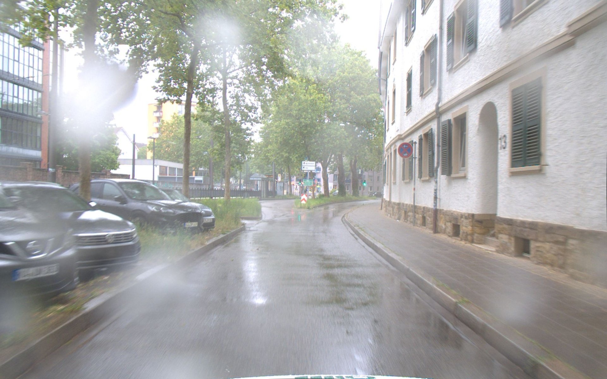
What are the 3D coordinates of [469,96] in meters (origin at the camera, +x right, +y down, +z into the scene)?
(4.19, -2.24, 13.28)

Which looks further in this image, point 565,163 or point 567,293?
point 565,163

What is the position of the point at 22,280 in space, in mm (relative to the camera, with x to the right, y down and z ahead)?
(-2881, 907, 5152)

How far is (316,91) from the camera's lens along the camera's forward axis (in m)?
55.0

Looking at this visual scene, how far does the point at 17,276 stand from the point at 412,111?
60.7ft

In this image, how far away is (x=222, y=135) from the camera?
102ft

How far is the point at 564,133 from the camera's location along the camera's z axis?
863 centimetres

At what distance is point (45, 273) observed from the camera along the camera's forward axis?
536cm

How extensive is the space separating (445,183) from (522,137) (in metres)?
5.53

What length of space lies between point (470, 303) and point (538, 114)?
4803 mm

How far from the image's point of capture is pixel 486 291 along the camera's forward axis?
6.60m

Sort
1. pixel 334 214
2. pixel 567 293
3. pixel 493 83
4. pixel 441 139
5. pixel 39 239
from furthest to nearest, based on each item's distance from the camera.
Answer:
pixel 334 214 → pixel 441 139 → pixel 493 83 → pixel 567 293 → pixel 39 239

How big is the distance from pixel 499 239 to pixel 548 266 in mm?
3129

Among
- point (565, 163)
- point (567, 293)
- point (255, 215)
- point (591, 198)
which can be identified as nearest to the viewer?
point (567, 293)

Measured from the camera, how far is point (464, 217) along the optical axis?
526 inches

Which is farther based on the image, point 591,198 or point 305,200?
point 305,200

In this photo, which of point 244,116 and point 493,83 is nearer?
point 493,83

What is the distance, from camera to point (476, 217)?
496 inches

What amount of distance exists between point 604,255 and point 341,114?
5122 cm

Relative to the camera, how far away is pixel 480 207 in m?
12.5

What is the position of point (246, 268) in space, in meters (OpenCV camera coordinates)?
(-1.08, 1.37, 8.91)

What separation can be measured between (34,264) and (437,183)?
12.8 meters

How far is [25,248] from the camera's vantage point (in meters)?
4.98
